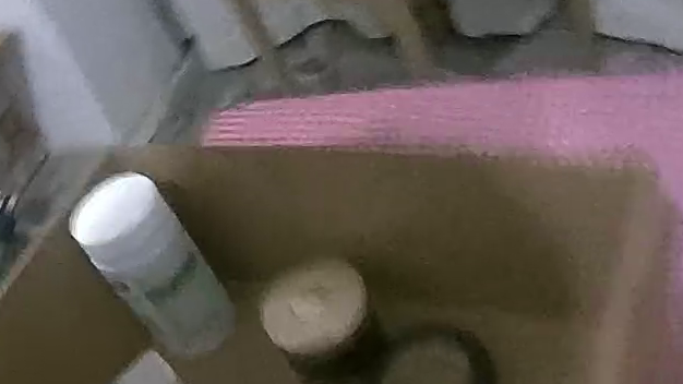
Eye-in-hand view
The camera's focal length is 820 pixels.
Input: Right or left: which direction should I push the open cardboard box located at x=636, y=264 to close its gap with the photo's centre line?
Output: Left
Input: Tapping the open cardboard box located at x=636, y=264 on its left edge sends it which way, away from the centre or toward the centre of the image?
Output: Away from the centre
